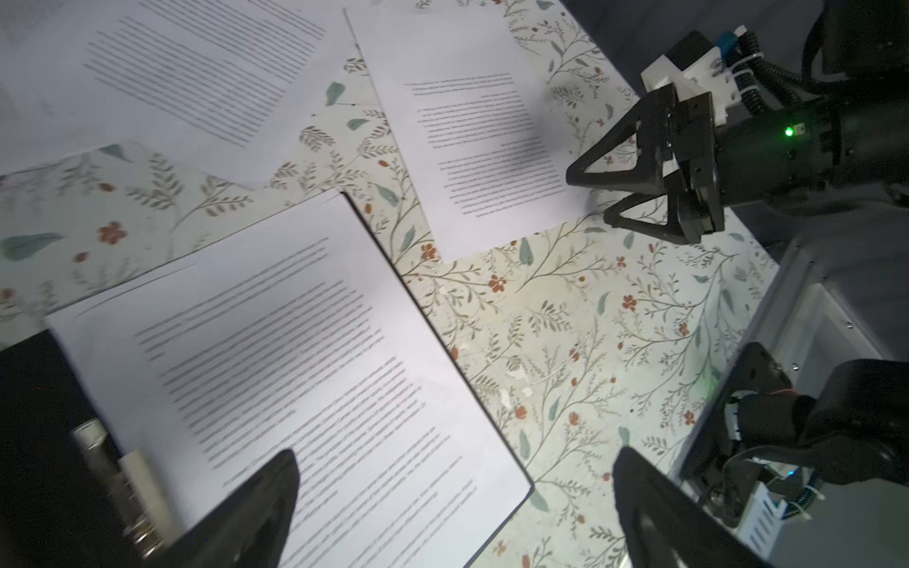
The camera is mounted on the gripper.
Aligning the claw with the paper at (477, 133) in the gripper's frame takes 1.2 inches to the right and 2.7 inches up.
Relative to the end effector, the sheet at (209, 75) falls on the left.
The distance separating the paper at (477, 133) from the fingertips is 13.6 inches.
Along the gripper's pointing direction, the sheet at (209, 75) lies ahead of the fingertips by 11.2 inches.
